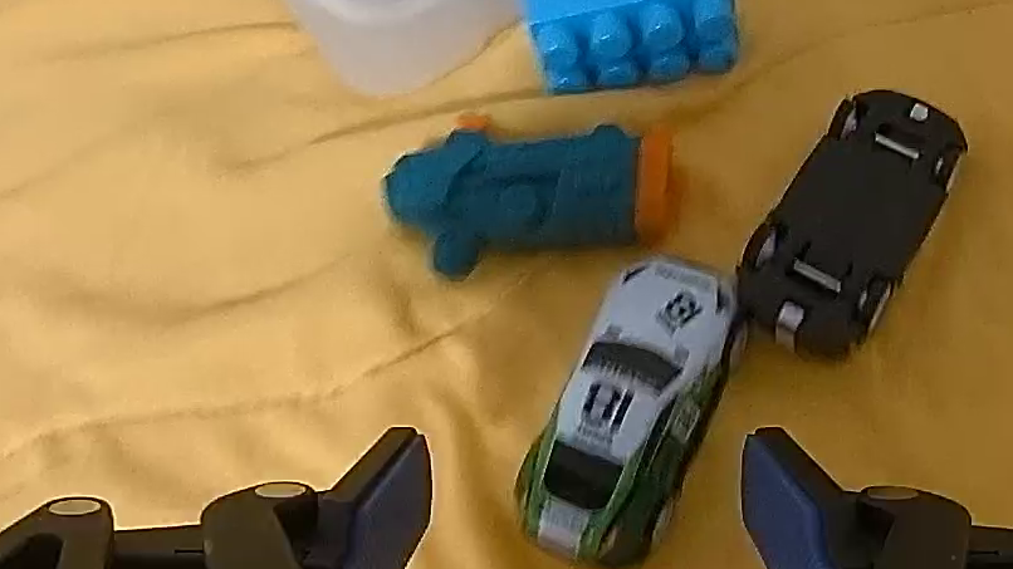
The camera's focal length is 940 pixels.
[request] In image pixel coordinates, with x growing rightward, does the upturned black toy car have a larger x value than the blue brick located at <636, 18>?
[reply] yes
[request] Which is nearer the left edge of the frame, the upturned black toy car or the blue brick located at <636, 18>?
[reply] the blue brick
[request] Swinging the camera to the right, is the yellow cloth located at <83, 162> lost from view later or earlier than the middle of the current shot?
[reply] earlier
